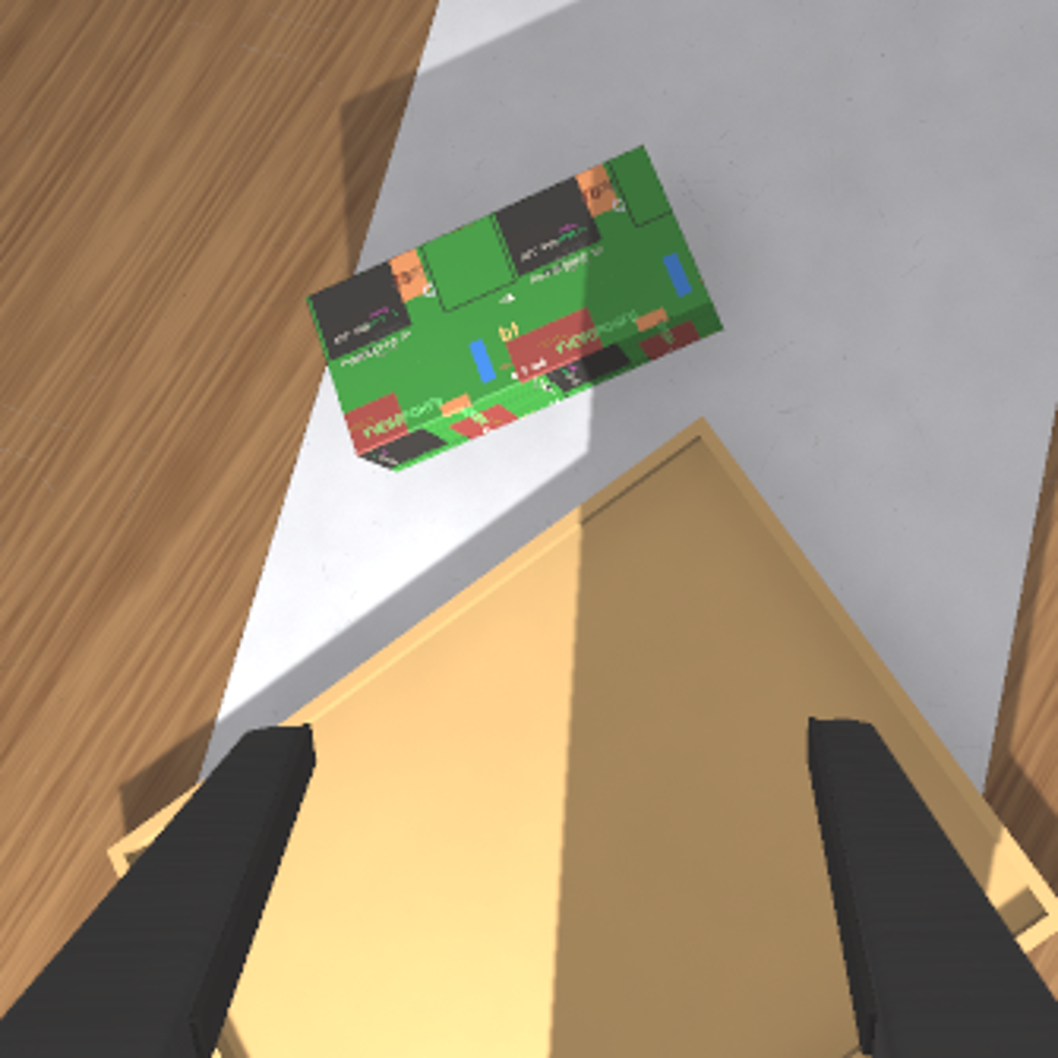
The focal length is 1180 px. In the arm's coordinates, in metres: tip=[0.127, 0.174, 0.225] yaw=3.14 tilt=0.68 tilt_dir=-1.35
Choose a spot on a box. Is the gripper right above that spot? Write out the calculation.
Box: at (513, 314)
Going straight down, the gripper lands at: (771, 687)
Gap right in the picture ≈ -0.083 m
Gap up in the picture ≈ 0.131 m
Picture right, in the arm's axes = (cos(yaw), sin(yaw)) = (cos(3.14), sin(3.14)) = (-1.000, 0.002)
Picture up, in the arm's axes = (-sin(yaw), cos(yaw)) = (-0.002, -1.000)
Move = gap right * picture right + gap up * picture up = -0.083 * (-1.000, 0.002) + 0.131 * (-0.002, -1.000) = (0.083, -0.131) m
New position = tip + move = (0.127, 0.174) + (0.083, -0.131) = (0.210, 0.043) m
Distance to move = sqrt(0.083^2 + (-0.131)^2) = 0.155 m
Lined up (within 0.02 m)? 0.155 >= 0.02, so no
